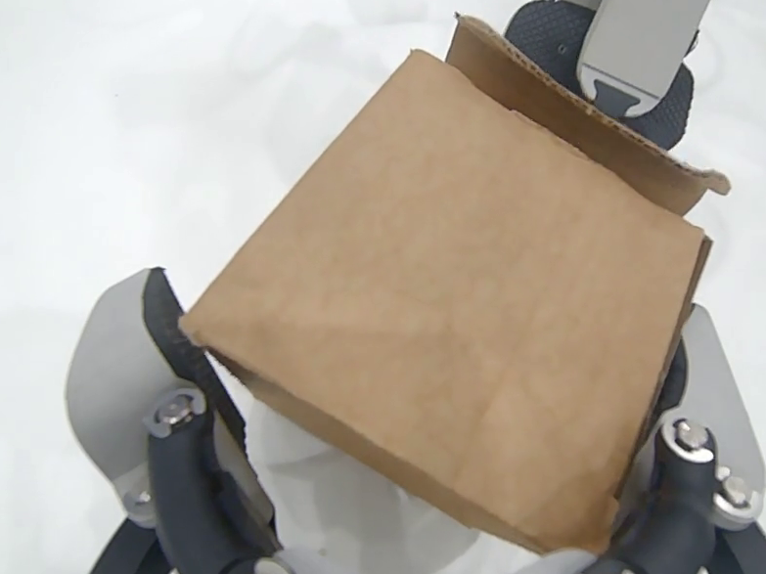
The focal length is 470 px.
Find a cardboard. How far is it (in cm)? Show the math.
Pixel: (466, 299)
Edges: (308, 171), (655, 393)
Span in the image = √((655 - 308)² + (393 - 171)²) = 412 px
Actual span ≈ 8.2 cm
Distance = focal length · actual span / span in the image = 470 · 8.2 / 412 = 9.4 cm
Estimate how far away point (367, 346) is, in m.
0.081
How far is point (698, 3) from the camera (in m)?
0.104
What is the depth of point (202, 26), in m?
0.195
